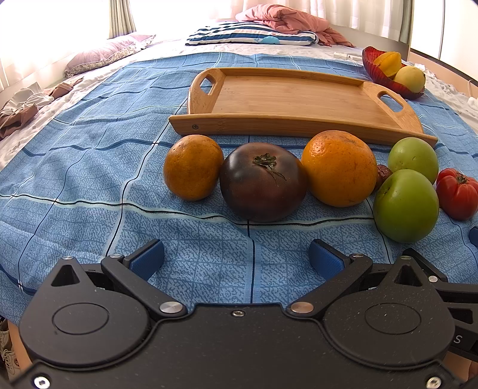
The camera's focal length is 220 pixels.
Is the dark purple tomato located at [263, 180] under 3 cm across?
No
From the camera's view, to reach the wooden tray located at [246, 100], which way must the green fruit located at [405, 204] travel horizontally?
left
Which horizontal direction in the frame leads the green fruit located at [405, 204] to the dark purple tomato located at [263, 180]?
left
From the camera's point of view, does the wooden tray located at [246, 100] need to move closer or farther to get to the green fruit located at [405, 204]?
closer
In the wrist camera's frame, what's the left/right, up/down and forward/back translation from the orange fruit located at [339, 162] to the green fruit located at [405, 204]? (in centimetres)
right by 4.6, down by 3.0, back by 2.5
